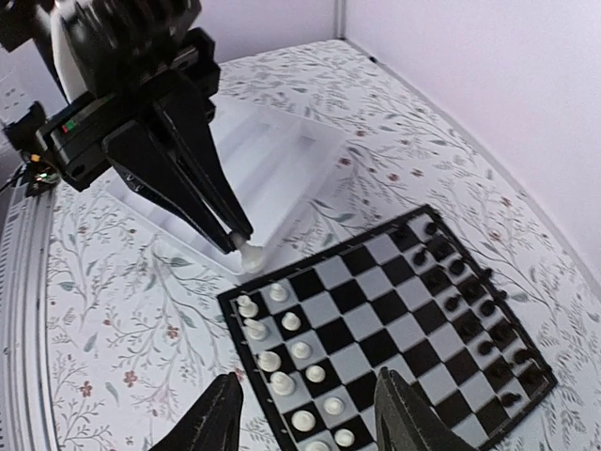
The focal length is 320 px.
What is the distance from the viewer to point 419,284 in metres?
0.33

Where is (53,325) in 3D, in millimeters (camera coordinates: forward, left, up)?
(314, 322, -132)

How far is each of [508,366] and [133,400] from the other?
392mm

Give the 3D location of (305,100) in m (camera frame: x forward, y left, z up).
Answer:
(0.564, -0.007, 0.227)

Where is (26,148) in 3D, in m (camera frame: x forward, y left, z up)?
(0.443, 0.524, 0.142)

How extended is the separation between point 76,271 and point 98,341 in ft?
0.38

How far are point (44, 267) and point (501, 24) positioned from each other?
0.78 m

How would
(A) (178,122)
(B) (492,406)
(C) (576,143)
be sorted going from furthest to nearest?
(C) (576,143), (B) (492,406), (A) (178,122)

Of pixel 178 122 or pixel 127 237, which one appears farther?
pixel 127 237

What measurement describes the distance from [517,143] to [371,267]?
1.107 ft

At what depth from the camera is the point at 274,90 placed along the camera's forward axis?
1.936 ft

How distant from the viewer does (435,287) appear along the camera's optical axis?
322mm

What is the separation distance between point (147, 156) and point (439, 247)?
31.7 cm

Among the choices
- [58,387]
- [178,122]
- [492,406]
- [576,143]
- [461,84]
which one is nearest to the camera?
[178,122]

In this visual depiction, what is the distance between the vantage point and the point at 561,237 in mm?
371

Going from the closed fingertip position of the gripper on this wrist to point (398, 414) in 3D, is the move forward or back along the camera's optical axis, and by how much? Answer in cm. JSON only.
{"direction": "back", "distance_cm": 2.0}

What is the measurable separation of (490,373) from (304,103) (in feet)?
1.67

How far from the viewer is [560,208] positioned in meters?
0.38

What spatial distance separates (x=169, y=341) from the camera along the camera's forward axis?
1.022ft

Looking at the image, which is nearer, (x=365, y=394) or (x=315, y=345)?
(x=365, y=394)

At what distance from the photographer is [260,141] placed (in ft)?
1.61

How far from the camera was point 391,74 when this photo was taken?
2.106 feet

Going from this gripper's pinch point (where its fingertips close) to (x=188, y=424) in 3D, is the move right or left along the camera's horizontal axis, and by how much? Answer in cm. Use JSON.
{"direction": "left", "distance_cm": 2.9}

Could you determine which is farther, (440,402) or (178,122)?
(440,402)

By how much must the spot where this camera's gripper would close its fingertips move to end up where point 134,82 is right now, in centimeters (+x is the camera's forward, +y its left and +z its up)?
(2.9, 7.7, 11.6)

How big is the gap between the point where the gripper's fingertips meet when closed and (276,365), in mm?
200

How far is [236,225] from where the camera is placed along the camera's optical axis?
0.15 metres
